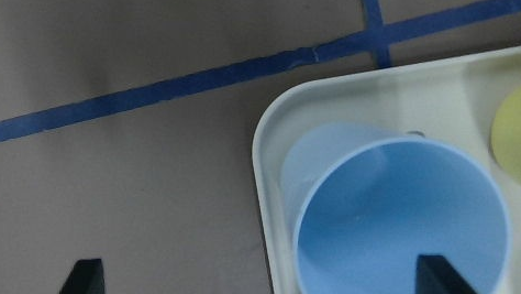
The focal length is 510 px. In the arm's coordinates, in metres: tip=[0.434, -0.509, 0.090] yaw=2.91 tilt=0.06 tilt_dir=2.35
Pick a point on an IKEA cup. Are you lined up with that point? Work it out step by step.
IKEA cup: at (398, 246)
Going straight down, the gripper lands at: (233, 176)
Gap right in the picture ≈ 0.077 m
Gap up in the picture ≈ -0.031 m
Picture right, in the arm's axes = (cos(yaw), sin(yaw)) = (cos(2.91), sin(2.91)) = (-0.973, 0.230)
Picture up, in the arm's axes = (-sin(yaw), cos(yaw)) = (-0.230, -0.973)
Move = gap right × picture right + gap up × picture up = 0.077 × (-0.973, 0.230) + (-0.031) × (-0.230, -0.973) = (-0.068, 0.048) m
Goal = tip + move = (0.434, -0.509) + (-0.068, 0.048) = (0.366, -0.461) m
Distance to move = √((-0.068)² + 0.048²) = 0.083 m
Lined up (within 0.02 m)? 0.083 ≥ 0.02, so no
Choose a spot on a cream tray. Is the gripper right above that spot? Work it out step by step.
Cream tray: at (267, 182)
Going straight down, the gripper lands at: (233, 176)
Gap right in the picture ≈ 0.016 m
Gap up in the picture ≈ -0.002 m
Picture right, in the arm's axes = (cos(yaw), sin(yaw)) = (cos(2.91), sin(2.91)) = (-0.973, 0.230)
Picture up, in the arm's axes = (-sin(yaw), cos(yaw)) = (-0.230, -0.973)
Move = gap right × picture right + gap up × picture up = 0.016 × (-0.973, 0.230) + (-0.002) × (-0.230, -0.973) = (-0.015, 0.006) m
Goal = tip + move = (0.434, -0.509) + (-0.015, 0.006) = (0.419, -0.503) m
Distance to move = √((-0.015)² + 0.006²) = 0.016 m
Lined up (within 0.02 m)? 0.016 < 0.02, so yes
